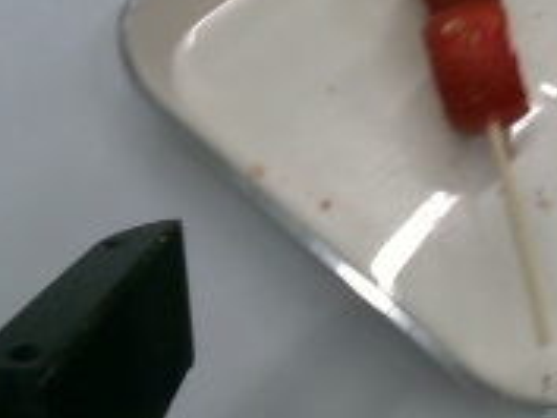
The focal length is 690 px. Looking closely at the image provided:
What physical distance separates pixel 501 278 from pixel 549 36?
74 mm

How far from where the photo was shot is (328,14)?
18.9 cm

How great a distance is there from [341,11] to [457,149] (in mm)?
53

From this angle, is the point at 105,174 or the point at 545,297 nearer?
the point at 545,297

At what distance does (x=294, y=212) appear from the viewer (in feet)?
0.54

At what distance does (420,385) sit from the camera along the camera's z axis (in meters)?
0.15

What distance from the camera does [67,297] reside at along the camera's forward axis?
0.260 ft

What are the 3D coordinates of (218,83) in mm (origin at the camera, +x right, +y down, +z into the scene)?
(-15, -33, 181)

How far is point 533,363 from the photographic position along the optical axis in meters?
0.14

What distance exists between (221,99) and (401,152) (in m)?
0.05

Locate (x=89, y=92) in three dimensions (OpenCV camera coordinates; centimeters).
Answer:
(-4.8, -3.0, 18.5)

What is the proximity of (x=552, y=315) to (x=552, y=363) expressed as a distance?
11 millimetres

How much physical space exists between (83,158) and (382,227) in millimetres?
76

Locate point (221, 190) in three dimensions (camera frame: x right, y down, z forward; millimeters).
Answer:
(-13, -5, 171)

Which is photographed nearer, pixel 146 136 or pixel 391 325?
pixel 391 325

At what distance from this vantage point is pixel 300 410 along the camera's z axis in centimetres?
14.7

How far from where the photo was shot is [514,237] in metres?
0.16

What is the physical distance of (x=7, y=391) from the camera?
6.7 cm

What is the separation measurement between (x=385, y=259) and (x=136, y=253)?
0.08 m

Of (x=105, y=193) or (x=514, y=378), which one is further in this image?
(x=105, y=193)

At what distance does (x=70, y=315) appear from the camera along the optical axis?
7.5cm
